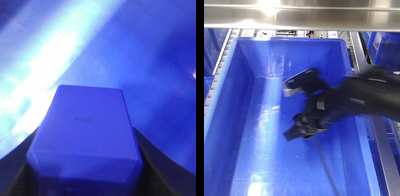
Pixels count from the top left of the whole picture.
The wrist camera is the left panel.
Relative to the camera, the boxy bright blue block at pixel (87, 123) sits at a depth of 99 millimeters.
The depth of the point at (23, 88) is 250 millimeters.
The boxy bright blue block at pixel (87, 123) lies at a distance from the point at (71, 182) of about 29 millimeters.
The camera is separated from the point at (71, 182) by 78 millimeters.
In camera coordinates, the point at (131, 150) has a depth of 86 millimeters.
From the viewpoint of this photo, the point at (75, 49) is 255 millimeters away.
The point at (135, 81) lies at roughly 252 millimeters from the camera.
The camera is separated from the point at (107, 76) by 253 millimeters.
